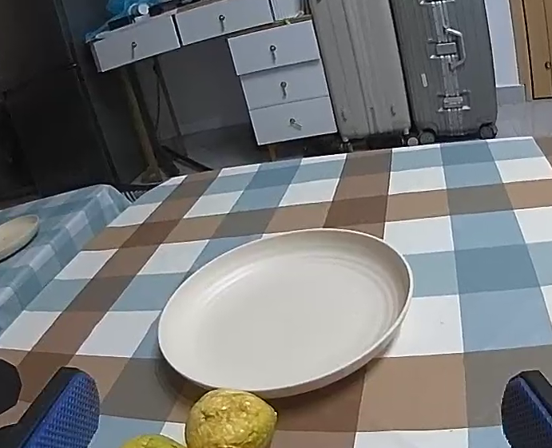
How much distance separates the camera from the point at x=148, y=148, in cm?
239.3 centimetres

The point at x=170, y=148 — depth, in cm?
255.0 centimetres

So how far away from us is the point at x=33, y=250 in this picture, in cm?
92.5 centimetres

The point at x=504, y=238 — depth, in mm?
407 millimetres

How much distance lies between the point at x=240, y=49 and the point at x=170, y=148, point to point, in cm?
84.1 centimetres

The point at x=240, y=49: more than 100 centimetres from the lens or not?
Yes

